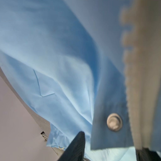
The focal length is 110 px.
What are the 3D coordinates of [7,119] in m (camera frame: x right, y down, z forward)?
(-0.303, 0.159, 0.574)

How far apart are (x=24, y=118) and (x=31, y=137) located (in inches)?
4.05

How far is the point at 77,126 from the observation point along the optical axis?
17.6 cm

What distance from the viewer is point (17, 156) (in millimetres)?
598

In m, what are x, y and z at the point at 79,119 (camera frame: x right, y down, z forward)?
(0.000, 0.053, 0.165)

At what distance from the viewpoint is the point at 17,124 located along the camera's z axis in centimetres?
59.5

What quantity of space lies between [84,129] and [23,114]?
1.711 feet

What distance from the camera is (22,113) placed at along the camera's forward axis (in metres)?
0.60

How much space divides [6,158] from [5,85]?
0.968ft

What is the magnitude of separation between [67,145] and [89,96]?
0.16 metres

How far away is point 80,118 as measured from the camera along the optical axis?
0.16 m

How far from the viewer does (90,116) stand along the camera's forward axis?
0.14 metres

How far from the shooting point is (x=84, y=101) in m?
0.13

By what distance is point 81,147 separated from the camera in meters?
0.09

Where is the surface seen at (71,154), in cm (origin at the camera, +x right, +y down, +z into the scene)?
(-0.5, 4.7, 7.8)

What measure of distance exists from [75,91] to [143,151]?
0.08 metres

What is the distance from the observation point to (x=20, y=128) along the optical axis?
603 mm

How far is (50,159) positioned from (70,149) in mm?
735
